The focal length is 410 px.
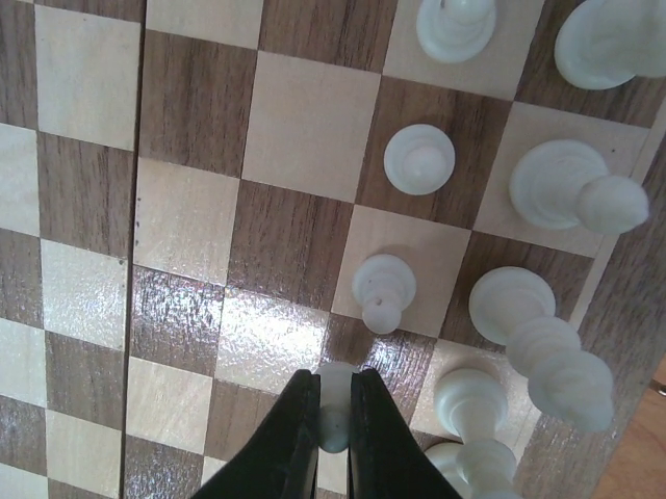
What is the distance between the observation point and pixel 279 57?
0.094m

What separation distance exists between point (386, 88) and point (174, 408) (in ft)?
0.370

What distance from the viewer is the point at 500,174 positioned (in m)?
0.095

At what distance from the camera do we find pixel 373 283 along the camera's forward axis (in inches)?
3.97

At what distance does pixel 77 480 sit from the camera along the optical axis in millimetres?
144

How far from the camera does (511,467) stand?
86mm

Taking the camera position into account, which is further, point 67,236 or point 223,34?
point 67,236

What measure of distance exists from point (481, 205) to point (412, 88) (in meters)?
0.032

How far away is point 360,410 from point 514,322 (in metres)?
0.042

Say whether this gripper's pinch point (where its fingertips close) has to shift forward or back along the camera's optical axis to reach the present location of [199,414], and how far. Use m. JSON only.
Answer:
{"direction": "forward", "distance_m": 0.032}

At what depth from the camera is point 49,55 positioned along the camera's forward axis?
0.102m

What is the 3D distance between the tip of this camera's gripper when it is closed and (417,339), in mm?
28

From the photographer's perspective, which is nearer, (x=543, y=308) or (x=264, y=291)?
(x=543, y=308)

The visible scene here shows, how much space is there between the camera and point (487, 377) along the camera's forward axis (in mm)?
107

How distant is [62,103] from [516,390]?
14.3cm

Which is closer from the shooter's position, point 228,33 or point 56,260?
point 228,33

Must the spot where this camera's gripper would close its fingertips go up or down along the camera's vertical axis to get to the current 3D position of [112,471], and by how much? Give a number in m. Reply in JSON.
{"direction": "down", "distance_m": 0.043}

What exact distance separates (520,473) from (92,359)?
0.134 m

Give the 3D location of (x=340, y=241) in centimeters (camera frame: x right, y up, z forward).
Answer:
(0.2, 0.2, 10.5)

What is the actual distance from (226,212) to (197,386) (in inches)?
2.21

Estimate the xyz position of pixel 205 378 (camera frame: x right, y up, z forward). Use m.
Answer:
(-0.039, -0.039, 0.123)

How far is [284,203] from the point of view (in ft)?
0.342

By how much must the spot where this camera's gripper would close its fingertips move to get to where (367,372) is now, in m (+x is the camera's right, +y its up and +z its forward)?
(0.006, 0.008, -0.010)

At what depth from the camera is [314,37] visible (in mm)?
92

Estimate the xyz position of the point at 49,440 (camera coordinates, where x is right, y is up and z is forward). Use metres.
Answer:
(-0.099, -0.067, 0.140)
